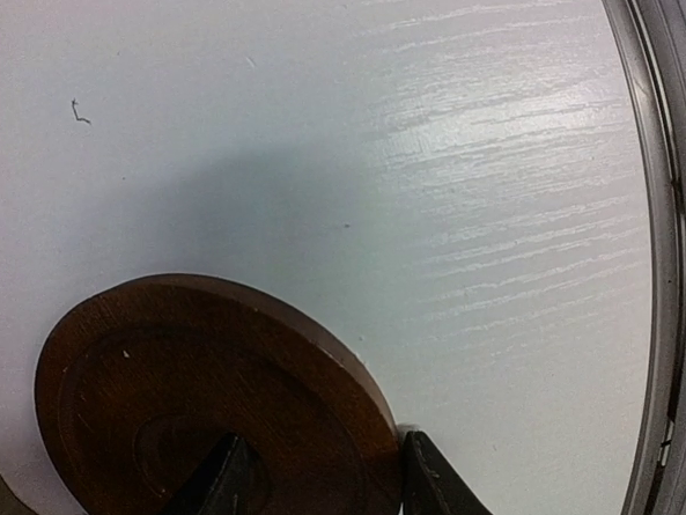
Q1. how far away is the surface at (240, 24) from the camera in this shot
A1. Somewhere near 0.077 meters.

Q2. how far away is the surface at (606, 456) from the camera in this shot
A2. Somewhere near 0.094 meters.

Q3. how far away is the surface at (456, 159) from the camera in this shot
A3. Somewhere near 0.081 meters.

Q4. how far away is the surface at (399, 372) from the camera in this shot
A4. Somewhere near 0.090 meters.

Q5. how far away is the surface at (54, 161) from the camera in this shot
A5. Somewhere near 0.083 meters.

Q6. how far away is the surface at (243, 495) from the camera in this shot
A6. Somewhere near 0.087 meters.

